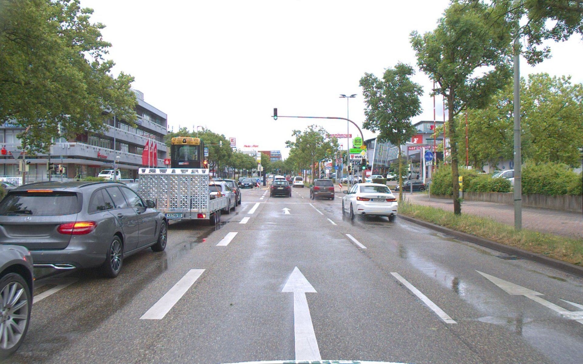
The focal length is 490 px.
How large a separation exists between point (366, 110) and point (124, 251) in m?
20.7

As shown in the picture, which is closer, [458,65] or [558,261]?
[558,261]

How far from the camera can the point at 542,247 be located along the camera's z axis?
1050 centimetres

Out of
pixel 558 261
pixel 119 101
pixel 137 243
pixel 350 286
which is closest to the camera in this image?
pixel 350 286

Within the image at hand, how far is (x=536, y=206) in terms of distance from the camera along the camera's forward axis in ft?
73.8

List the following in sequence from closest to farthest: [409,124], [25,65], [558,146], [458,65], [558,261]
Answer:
[558,261] < [458,65] < [25,65] < [409,124] < [558,146]

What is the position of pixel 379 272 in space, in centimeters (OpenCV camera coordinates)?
(143, 152, 839)

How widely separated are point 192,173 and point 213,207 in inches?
55.7

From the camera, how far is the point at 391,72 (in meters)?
24.7

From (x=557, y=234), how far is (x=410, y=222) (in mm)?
7078

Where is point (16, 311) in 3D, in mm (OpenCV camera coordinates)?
(-2488, 1122, 4353)

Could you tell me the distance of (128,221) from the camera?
8.22 meters

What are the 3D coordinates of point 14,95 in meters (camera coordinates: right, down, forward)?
(-12.74, -3.62, 22.16)

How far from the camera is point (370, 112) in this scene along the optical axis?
2699cm

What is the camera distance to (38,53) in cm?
1706

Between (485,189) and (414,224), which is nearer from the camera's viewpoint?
(414,224)

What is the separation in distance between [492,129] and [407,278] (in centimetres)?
4659

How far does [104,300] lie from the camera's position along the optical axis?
636cm

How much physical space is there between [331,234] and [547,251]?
561 cm

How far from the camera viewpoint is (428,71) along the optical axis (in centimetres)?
1636

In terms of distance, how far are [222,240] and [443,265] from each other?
557 centimetres

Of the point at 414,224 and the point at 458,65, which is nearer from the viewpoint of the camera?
the point at 458,65

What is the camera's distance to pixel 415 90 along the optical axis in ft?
79.9
